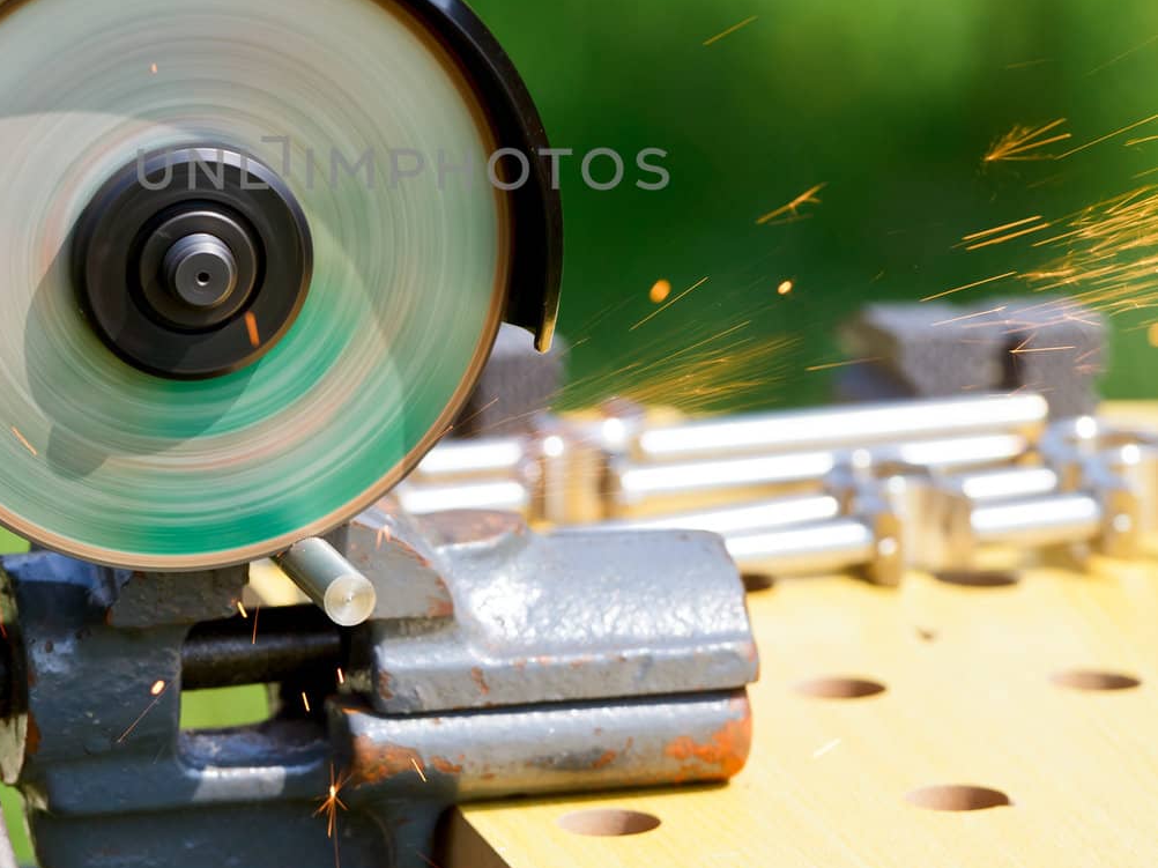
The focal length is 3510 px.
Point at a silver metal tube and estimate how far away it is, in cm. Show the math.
Pixel: (844, 428)
Endpoints: (637, 446), (1044, 409)
Apparent size = √((1044 - 637)² + (446 - 409)²) = 409 px
Physical size ≈ 9.7 cm
Distance = focal length × physical size / apparent size = 3510 × 9.7 / 409 = 83.2 cm
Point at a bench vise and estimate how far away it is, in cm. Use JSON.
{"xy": [328, 759], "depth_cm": 70.1}
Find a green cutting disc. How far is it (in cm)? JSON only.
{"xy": [111, 112], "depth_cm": 65.2}
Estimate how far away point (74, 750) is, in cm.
68.9
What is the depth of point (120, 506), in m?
0.666
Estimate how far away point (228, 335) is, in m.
0.659
